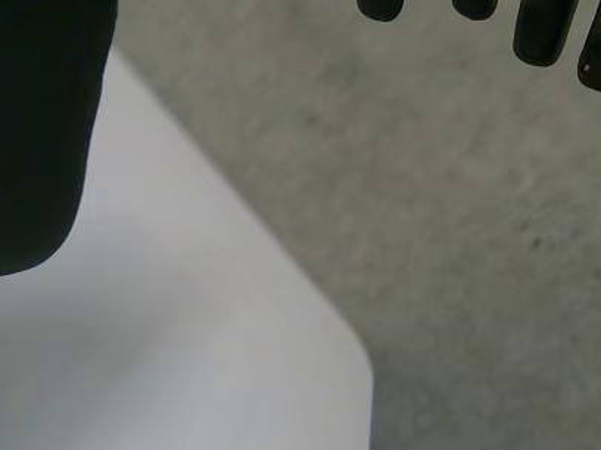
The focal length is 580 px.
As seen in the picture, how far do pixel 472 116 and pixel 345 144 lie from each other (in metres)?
0.12

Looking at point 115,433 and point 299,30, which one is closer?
point 115,433

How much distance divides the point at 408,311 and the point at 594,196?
0.719ft

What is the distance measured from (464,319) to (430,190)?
0.488 ft

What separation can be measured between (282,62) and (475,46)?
0.17 metres

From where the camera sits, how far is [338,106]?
0.54 m

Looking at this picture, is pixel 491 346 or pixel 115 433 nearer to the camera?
pixel 115 433

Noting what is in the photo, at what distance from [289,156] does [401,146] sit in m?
0.11

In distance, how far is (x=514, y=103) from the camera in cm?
51.1

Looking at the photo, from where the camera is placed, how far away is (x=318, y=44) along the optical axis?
52.5cm

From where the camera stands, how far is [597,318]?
571 millimetres

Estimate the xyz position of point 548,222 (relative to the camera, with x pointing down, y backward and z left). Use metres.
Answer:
(-0.002, -0.546, -0.243)

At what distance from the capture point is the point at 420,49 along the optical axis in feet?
1.67

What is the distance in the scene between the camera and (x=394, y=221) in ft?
1.89

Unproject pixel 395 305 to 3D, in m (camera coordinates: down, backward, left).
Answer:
(0.085, -0.609, -0.101)

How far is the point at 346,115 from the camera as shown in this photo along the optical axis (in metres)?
0.54

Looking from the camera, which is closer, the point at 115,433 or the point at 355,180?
the point at 115,433

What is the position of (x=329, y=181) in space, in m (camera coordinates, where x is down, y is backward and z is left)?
(-0.043, -0.571, -0.029)

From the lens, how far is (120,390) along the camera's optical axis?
333 millimetres

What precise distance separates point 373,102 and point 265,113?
0.337 feet

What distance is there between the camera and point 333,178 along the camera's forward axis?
569mm
